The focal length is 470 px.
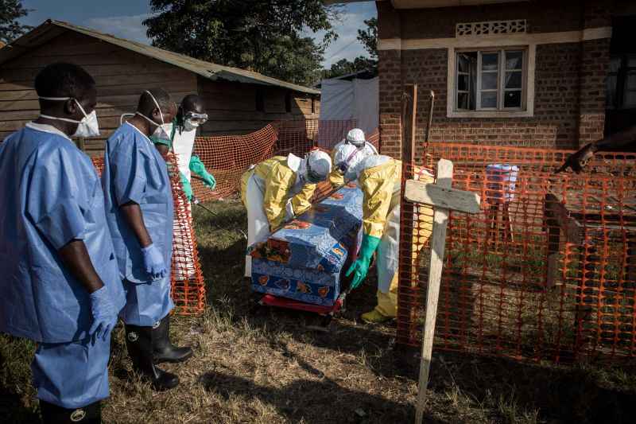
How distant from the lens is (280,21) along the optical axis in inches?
1022

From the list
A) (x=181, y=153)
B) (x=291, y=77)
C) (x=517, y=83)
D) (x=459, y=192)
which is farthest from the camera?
(x=291, y=77)

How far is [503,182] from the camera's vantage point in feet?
10.8

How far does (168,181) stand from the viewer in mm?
3137

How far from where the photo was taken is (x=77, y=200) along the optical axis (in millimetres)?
2061

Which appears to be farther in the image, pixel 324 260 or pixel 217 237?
pixel 217 237

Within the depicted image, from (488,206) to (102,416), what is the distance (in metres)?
4.36

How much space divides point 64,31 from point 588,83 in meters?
12.1

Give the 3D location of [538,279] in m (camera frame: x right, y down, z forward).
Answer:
(2.46, 0.75, 5.20)

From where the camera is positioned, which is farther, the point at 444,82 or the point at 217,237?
the point at 444,82

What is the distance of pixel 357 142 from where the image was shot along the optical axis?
4797 mm

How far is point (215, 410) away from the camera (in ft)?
9.93

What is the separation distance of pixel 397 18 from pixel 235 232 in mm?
4975

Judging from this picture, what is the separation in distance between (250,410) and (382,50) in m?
7.40

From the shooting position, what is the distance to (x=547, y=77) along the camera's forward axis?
8.45 m

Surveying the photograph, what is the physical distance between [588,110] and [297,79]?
78.9ft

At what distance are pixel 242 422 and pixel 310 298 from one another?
56.2 inches

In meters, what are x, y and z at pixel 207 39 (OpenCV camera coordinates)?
(-5.62, -8.75, 23.62)

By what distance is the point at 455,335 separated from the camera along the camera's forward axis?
3578 mm

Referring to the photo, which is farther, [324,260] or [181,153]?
[181,153]

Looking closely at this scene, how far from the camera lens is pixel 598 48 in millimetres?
8039

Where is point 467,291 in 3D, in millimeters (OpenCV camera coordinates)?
(1574, 835, 4895)

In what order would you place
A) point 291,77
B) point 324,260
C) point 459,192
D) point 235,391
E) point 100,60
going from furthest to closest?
point 291,77 > point 100,60 > point 324,260 > point 235,391 > point 459,192
